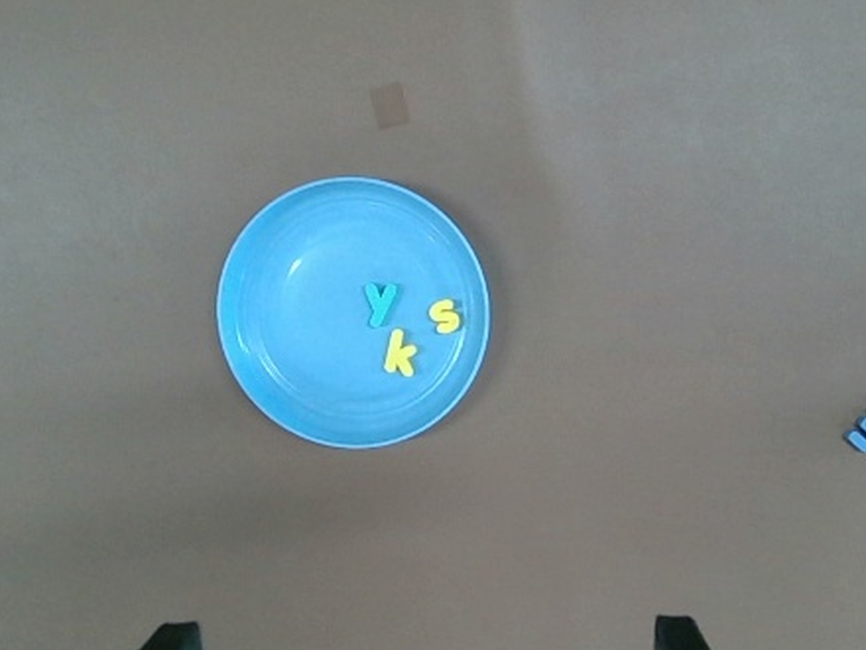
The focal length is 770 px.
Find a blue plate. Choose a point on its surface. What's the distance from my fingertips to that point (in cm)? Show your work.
Where the fingertips would meet: at (432, 634), depth ≈ 16.4 cm
Blue plate: at (306, 335), depth ≈ 57.4 cm
Ahead = object depth − fingertip depth = 57.4 − 16.4 = 41.0 cm
Right of the fingertips ≈ -12.1 cm
Down from the fingertips ≈ -6.9 cm
Distance = √(ahead² + right² + down²) = √(41.0² + (-12.1)² + (-6.9)²) = 43.3 cm
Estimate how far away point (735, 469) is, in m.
0.595
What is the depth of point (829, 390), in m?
0.585
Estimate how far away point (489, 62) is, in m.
0.546
